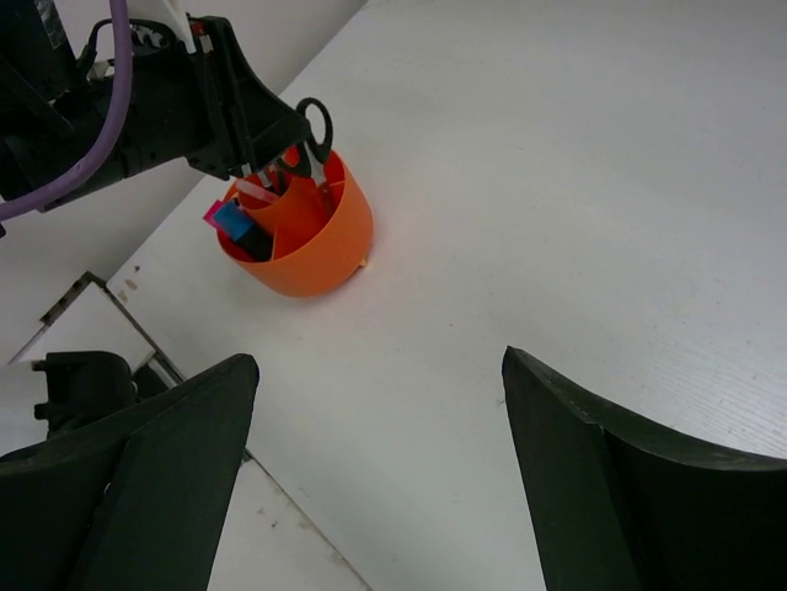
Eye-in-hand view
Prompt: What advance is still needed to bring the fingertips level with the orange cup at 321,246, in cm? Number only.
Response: 24.6

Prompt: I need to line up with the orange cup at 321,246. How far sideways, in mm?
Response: left by 63

